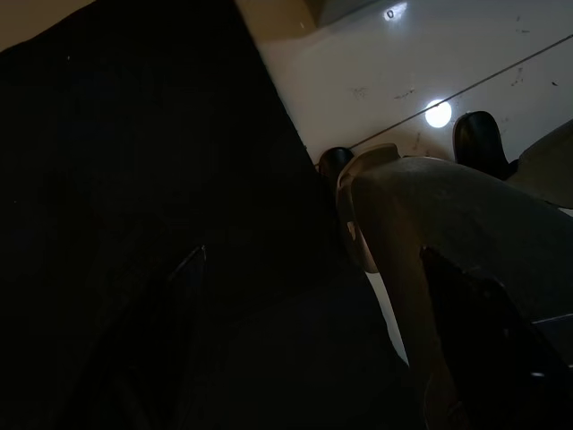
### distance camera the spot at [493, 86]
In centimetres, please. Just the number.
57

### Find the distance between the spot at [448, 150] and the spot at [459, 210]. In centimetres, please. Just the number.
50

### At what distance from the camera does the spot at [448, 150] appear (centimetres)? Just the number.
59

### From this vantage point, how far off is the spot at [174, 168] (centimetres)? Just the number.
56

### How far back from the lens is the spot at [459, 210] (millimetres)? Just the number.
144

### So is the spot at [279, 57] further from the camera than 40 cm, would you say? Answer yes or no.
Yes.

